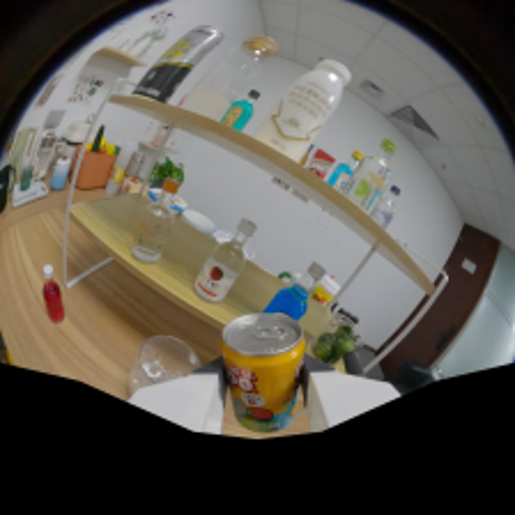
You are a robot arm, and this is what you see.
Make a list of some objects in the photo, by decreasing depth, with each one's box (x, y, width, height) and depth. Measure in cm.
clear glass bottle: [370, 186, 30, 44], 25.9 cm
small teal bottle: [221, 90, 39, 41], 24.0 cm
green fruit: [336, 326, 16, 12], 23.0 cm
green fruit: [317, 333, 19, 12], 22.6 cm
green fruit: [313, 340, 20, 23], 22.5 cm
green fruit: [331, 338, 23, 25], 21.3 cm
blue bottle: [262, 262, 64, 58], 21.0 cm
clear glass bottle: [195, 218, 63, 85], 19.9 cm
clear glass bottle: [131, 177, 48, 85], 18.7 cm
clear glass bottle: [347, 138, 48, 74], 15.8 cm
white plastic bottle: [253, 60, 99, 103], 14.6 cm

